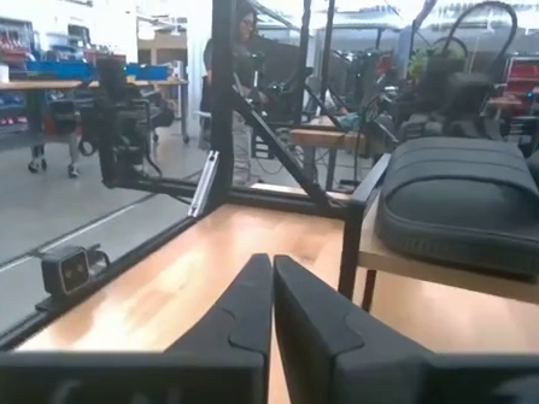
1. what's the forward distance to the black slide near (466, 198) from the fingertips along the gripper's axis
About 128mm
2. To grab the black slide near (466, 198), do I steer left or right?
Right
